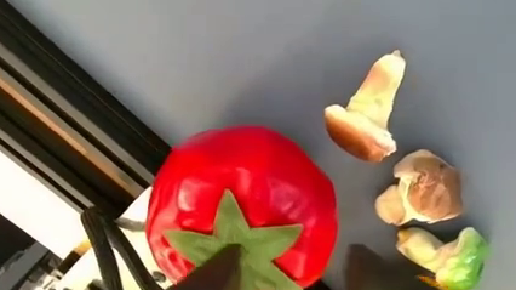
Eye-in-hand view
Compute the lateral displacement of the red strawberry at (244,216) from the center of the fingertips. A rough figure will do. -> That's 1 cm to the left.
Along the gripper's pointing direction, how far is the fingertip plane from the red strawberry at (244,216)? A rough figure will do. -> Looks like 2 cm.
